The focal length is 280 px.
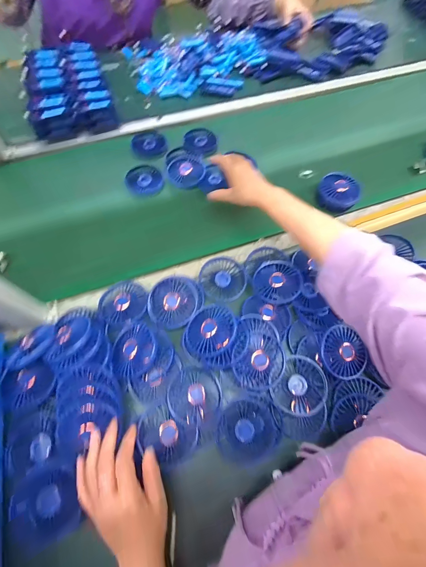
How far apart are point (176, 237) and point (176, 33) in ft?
6.938

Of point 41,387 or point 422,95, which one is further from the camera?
point 422,95

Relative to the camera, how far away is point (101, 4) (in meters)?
0.745

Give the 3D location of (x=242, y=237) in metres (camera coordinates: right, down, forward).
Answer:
(0.079, -0.125, 0.740)

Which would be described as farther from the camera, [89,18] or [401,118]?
[401,118]

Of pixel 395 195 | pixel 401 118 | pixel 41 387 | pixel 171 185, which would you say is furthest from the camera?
pixel 395 195

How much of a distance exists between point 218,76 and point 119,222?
49.2cm

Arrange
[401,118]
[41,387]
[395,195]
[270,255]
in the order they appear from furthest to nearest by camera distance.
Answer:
1. [395,195]
2. [401,118]
3. [270,255]
4. [41,387]

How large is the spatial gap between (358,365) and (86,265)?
58.1 centimetres

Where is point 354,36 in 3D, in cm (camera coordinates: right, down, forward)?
(43.3, -75.5, 84.1)

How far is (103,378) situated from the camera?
0.408 m

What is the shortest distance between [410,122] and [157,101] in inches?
43.68

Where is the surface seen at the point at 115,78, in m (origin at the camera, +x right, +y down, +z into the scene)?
(-0.285, -0.598, 0.801)

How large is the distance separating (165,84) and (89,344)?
699 mm

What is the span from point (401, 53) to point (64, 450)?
1656mm

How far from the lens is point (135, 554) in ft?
0.959

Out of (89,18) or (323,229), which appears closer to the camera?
(323,229)

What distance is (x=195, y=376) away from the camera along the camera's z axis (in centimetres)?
44.8

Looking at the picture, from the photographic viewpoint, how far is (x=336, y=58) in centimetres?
78.6

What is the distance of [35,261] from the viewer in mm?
536

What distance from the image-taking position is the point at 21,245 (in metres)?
0.520

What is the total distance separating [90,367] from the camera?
40.9cm

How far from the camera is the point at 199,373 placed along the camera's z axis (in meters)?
0.450
